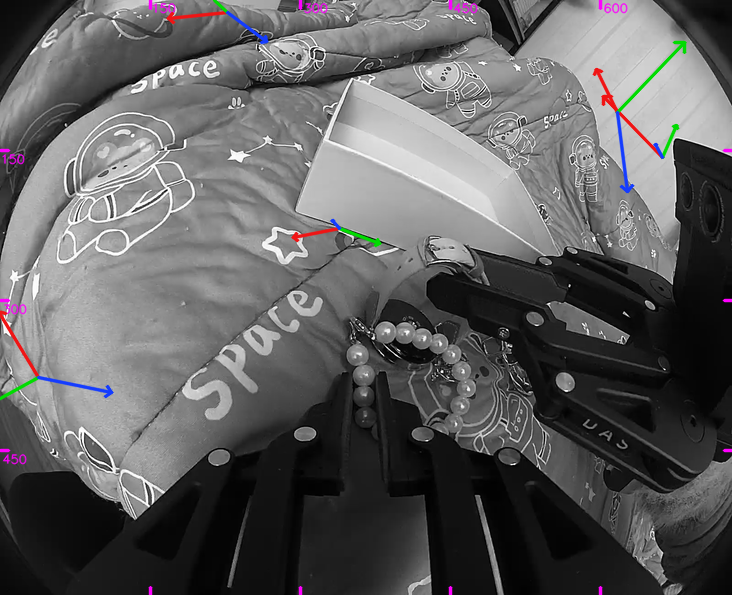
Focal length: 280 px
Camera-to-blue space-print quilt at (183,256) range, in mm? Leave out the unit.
102

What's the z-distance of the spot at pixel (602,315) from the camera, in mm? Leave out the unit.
103

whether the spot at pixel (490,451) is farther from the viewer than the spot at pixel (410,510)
Yes.

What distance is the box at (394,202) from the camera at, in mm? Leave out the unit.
142

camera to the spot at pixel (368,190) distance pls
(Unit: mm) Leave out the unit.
136

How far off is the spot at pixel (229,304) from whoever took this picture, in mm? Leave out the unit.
106

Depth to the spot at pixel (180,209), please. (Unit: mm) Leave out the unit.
108

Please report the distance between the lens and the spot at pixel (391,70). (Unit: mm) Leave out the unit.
257

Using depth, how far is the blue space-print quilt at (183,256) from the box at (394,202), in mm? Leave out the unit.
107

